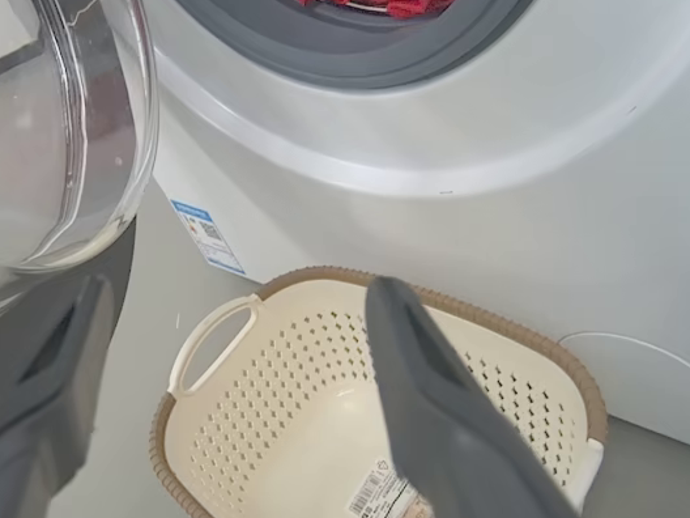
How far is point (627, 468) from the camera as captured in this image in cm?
50.8

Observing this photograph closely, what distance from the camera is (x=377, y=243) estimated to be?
51.0 cm

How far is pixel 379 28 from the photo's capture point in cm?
44.1

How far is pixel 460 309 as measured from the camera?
471 millimetres

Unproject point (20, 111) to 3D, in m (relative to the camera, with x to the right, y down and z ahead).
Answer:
(-0.143, -0.065, 0.262)

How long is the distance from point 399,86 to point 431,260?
13.7 centimetres

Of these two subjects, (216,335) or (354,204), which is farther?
(216,335)

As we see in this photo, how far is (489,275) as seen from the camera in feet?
1.507

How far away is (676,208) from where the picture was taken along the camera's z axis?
34.0 centimetres

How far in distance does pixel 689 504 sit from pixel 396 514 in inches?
7.79

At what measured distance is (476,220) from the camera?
1.397 ft

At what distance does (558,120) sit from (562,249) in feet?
0.276

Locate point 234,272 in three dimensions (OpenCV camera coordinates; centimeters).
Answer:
(-12.5, 1.6, 71.4)

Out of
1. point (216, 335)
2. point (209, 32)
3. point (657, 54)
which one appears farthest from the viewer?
point (216, 335)

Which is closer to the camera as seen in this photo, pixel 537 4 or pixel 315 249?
pixel 537 4

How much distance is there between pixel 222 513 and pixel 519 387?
24.1 centimetres

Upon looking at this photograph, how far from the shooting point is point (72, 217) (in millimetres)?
294

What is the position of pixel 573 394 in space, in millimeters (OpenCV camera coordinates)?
(136, 82, 424)

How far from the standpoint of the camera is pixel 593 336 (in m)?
0.448

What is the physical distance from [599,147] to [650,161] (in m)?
0.023

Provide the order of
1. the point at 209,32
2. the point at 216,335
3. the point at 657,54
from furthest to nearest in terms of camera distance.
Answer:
the point at 216,335
the point at 209,32
the point at 657,54

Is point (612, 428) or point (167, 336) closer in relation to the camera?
point (612, 428)

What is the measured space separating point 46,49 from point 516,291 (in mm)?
330
